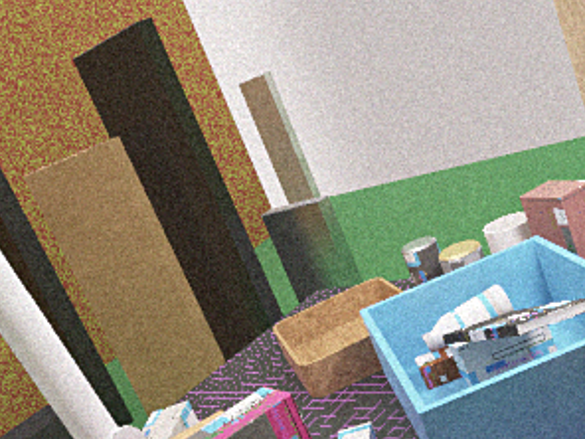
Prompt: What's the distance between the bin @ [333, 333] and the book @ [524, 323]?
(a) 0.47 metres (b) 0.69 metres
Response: b

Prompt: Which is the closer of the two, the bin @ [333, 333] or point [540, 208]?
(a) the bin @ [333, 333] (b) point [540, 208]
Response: b

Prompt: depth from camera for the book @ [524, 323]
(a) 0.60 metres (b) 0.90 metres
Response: b

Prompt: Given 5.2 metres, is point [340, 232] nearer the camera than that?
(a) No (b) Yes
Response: b

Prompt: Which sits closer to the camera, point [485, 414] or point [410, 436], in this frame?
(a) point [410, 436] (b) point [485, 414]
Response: b

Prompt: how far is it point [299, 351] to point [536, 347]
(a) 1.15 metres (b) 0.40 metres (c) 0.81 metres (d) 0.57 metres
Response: d

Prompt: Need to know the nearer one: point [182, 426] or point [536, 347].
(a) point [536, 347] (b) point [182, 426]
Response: a

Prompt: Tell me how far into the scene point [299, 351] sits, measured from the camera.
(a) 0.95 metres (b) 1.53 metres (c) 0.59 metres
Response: b

